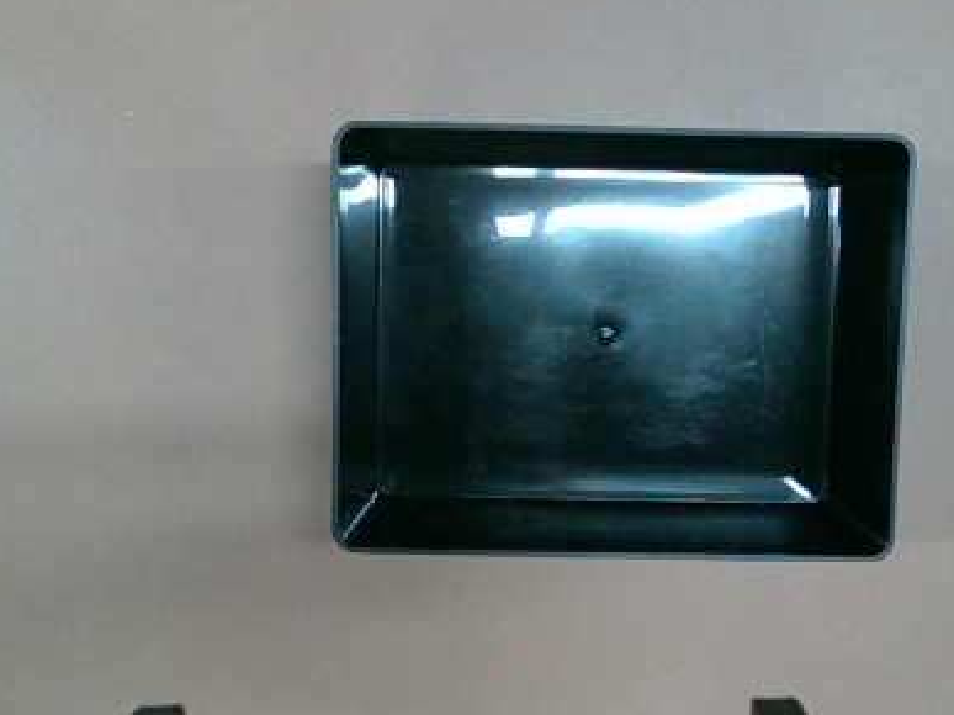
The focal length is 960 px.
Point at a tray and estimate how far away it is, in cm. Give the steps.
Pixel: (861, 346)
Edge pixels: (339, 337), (901, 344)
Span in pixels = sqrt((901 - 339)^2 + (344 - 337)^2) = 562 px
Real span: about 33.4 cm
Depth = focal length * real span / span in pixels = 960 * 33.4 / 562 = 57.1 cm
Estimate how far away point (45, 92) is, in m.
0.616
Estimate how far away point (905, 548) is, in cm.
64.6
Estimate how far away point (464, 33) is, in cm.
61.3
